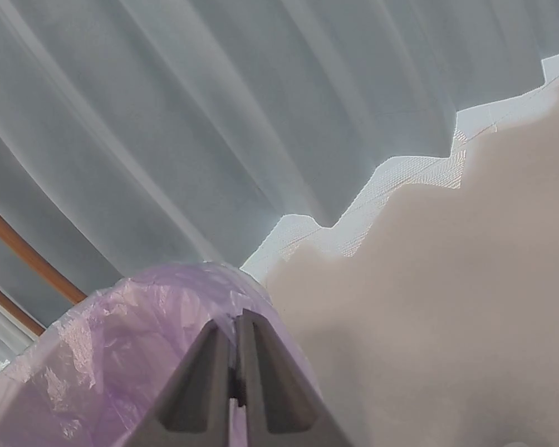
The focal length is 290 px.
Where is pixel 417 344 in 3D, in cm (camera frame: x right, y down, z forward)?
(15.0, 13.3, 29.6)

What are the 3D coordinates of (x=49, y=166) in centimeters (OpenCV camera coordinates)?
(-41.5, -9.1, 41.5)

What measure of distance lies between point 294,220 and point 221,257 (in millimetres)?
158

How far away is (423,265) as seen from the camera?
352 millimetres

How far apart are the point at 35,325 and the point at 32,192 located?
404 millimetres

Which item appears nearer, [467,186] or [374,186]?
[467,186]

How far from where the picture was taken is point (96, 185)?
47.0cm

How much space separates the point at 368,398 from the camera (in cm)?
28.6

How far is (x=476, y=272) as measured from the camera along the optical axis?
29.4 centimetres

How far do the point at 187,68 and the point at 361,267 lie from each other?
0.407m

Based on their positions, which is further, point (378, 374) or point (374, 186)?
point (374, 186)

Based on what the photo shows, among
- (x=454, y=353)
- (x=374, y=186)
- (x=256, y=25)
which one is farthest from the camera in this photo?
(x=374, y=186)

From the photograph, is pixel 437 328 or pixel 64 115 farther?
pixel 64 115

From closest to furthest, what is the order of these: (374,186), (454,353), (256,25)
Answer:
1. (454,353)
2. (256,25)
3. (374,186)

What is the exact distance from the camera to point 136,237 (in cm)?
52.8

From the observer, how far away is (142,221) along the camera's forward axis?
1.744ft

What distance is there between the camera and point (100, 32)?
0.330 metres

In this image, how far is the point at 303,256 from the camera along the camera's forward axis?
513mm

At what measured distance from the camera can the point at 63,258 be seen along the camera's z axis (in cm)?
50.6

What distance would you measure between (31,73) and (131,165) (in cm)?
27.8

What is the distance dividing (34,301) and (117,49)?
673mm

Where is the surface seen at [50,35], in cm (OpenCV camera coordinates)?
(-34.3, -27.4, 29.2)

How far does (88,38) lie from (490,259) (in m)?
0.619
